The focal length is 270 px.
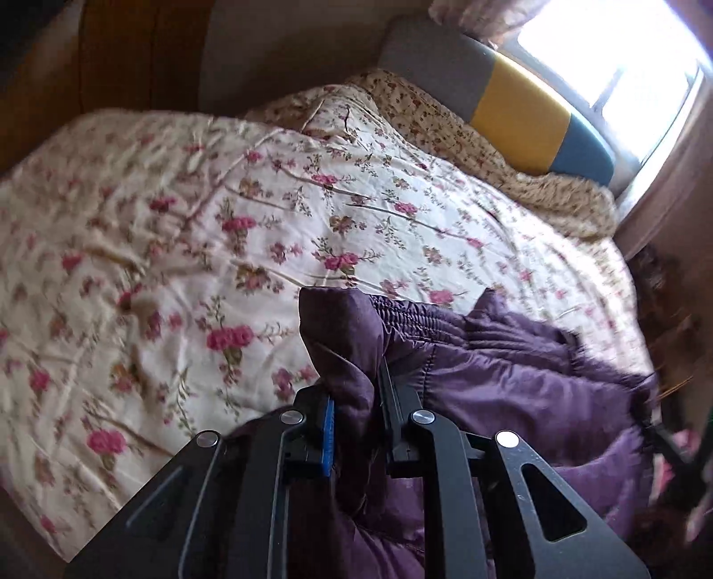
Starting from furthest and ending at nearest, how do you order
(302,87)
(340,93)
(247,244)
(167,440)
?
(302,87)
(340,93)
(247,244)
(167,440)

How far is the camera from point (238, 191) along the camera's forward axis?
239 millimetres

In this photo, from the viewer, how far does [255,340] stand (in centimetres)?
17.1

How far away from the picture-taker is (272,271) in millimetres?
206

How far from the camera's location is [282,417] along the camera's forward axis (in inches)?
2.91

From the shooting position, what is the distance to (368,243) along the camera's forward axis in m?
0.258

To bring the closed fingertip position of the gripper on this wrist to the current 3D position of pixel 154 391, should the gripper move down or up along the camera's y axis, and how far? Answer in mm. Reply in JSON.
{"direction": "down", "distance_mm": 22}

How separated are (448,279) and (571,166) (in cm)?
104.4

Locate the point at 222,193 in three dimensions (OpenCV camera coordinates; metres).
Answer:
(-0.130, -0.103, 0.232)

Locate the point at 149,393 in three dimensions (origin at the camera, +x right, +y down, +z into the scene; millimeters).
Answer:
(-127, 58, 128)

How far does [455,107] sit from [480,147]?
16.2cm

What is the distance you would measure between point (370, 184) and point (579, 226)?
3.397ft

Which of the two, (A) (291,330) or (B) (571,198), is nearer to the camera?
(A) (291,330)

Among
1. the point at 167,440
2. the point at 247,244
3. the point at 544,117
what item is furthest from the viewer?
the point at 544,117

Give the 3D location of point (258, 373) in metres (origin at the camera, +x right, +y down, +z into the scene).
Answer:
(-0.061, 0.046, 0.161)

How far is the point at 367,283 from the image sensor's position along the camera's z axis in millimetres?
230

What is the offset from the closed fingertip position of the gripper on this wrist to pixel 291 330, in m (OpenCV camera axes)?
(-0.044, -0.013, 0.055)

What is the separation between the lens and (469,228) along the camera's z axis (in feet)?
1.113

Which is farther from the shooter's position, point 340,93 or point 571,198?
point 571,198

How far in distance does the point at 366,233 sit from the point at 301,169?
109mm

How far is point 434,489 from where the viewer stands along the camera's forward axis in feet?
0.163

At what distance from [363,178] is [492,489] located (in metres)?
0.327

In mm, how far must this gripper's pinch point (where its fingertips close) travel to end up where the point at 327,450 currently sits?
64

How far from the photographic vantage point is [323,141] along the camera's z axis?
342 millimetres

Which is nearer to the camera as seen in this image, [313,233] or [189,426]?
[189,426]

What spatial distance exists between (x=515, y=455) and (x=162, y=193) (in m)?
0.323

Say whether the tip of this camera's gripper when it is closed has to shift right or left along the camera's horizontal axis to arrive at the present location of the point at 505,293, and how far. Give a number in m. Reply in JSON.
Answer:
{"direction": "right", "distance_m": 0.178}
